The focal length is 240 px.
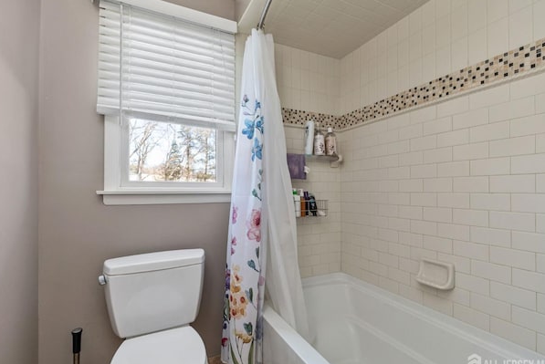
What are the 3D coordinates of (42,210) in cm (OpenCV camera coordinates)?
(-115, 14, 121)

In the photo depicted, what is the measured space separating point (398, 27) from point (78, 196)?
7.21 feet

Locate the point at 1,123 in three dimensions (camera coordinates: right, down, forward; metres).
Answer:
(-1.09, -0.23, 0.98)

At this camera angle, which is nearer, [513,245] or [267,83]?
[513,245]

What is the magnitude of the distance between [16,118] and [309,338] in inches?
75.7

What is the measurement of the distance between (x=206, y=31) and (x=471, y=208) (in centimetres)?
185

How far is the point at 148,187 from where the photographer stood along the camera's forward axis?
1.46 meters

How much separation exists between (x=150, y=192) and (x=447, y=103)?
5.70ft

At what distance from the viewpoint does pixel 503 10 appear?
3.79 feet

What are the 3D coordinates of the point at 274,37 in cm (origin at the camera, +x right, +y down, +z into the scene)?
(1, -109, 186)

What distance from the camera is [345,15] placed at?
1.62 m

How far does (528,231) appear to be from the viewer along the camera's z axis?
1.05 m

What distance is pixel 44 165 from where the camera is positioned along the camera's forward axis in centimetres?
122

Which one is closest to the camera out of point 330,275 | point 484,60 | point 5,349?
point 5,349

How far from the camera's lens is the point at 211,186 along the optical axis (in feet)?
5.32

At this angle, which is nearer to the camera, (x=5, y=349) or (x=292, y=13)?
(x=5, y=349)

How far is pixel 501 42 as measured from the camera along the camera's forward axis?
116cm

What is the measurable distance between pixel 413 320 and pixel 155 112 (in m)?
1.94

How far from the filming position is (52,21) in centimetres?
126

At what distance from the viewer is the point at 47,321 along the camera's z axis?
3.95 ft

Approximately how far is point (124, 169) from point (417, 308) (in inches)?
75.4

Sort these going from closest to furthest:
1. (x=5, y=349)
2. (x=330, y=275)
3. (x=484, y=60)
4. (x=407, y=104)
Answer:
(x=5, y=349)
(x=484, y=60)
(x=407, y=104)
(x=330, y=275)

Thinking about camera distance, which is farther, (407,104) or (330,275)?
(330,275)
